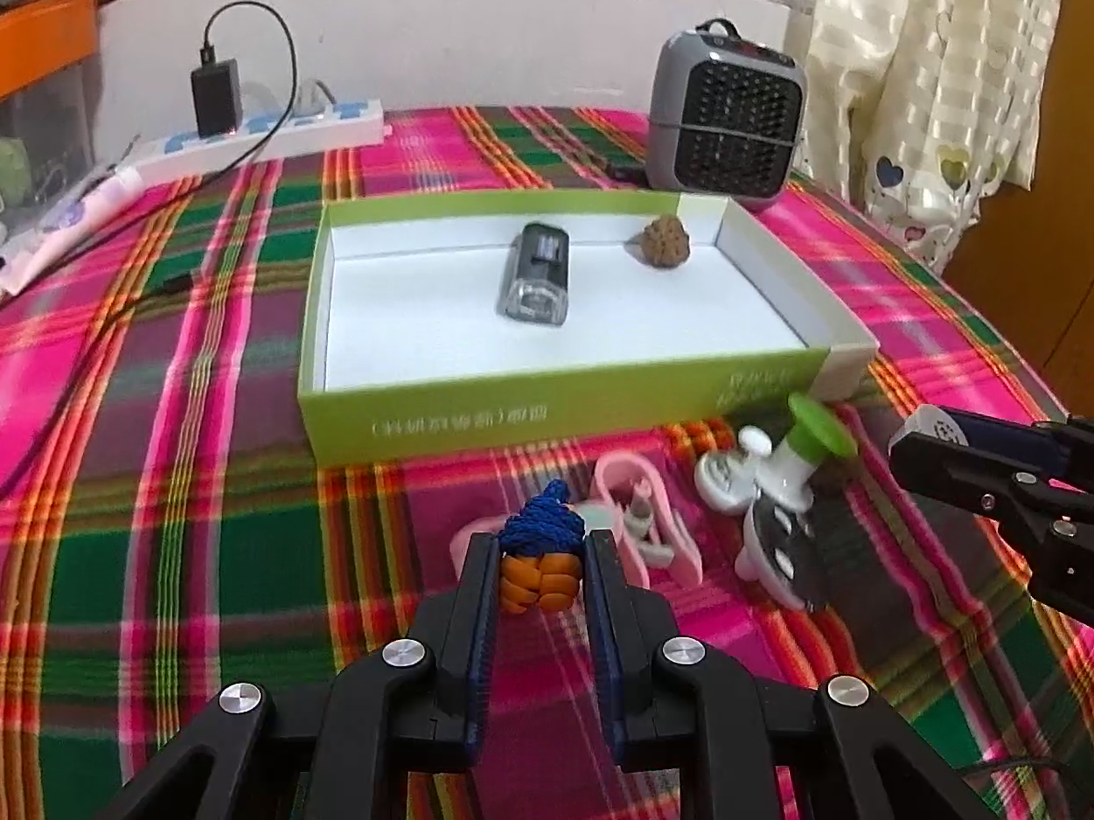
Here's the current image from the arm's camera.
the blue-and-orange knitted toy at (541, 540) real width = 0.7 inches
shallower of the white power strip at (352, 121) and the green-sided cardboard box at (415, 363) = the green-sided cardboard box
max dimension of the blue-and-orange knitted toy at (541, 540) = 1.1 inches
